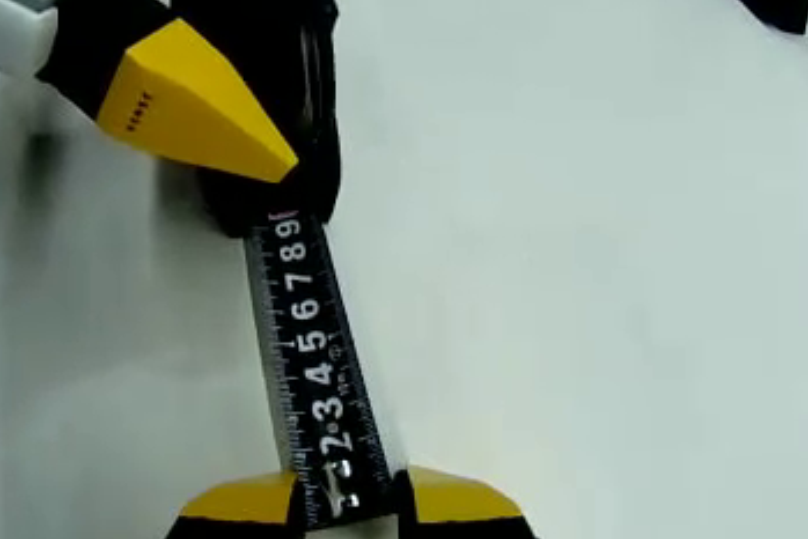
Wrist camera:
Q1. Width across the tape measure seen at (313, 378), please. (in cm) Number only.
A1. 2.6

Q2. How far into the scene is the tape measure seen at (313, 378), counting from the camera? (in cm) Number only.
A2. 12.9

